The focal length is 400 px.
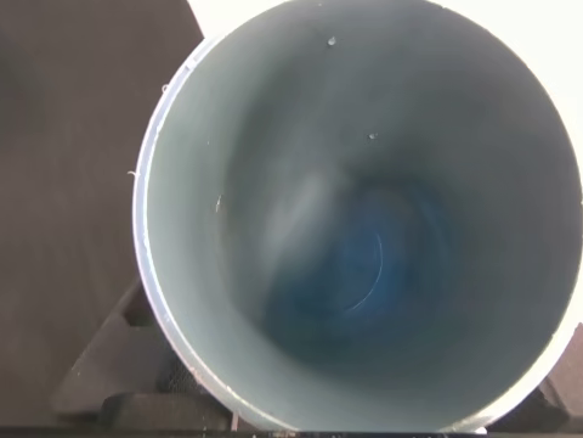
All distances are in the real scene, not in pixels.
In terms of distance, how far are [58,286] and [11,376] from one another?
61 millimetres

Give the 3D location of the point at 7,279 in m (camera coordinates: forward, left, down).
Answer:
(0.249, 0.177, 0.038)

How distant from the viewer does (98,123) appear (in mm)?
295

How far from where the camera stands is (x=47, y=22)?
26.5 cm

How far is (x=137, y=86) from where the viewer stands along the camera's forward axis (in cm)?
32.0

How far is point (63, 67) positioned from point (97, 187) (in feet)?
0.28

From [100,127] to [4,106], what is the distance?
2.41 inches

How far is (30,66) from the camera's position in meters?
0.26

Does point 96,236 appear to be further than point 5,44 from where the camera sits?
Yes

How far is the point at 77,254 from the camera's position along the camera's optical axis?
0.28 metres

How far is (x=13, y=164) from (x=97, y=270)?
91 millimetres

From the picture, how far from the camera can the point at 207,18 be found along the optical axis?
0.36 meters

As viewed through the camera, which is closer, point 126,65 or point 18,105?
point 18,105

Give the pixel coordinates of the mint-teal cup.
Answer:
(360, 219)

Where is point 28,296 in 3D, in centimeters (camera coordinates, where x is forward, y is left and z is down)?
(25.9, 17.1, 5.0)

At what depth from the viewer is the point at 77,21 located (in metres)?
0.28

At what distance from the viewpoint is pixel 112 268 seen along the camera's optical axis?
305mm
